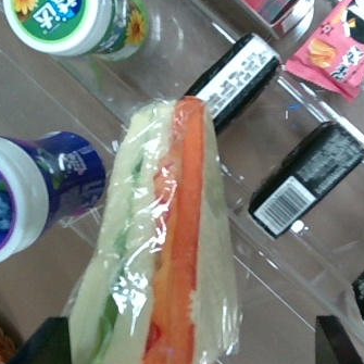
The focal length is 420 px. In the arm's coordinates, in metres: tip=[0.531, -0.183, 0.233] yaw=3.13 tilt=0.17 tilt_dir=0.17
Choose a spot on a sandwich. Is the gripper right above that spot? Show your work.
Sandwich: at (164, 252)
Going straight down, the gripper lands at: (197, 320)
Error right in the picture ≈ -0.015 m
Error up in the picture ≈ 0.022 m
Picture right, in the arm's axes = (cos(yaw), sin(yaw)) = (cos(3.13), sin(3.13)) = (-1.000, 0.012)
Picture up, in the arm's axes = (-sin(yaw), cos(yaw)) = (-0.012, -1.000)
Move = error right * picture right + error up * picture up = -0.015 * (-1.000, 0.012) + 0.022 * (-0.012, -1.000) = (0.015, -0.022) m
Target = tip + move = (0.531, -0.183) + (0.015, -0.022) = (0.546, -0.205) m
Length of the move = sqrt(0.015^2 + (-0.022)^2) = 0.027 m
Lined up (within 0.02 m)? 0.027 >= 0.02, so no
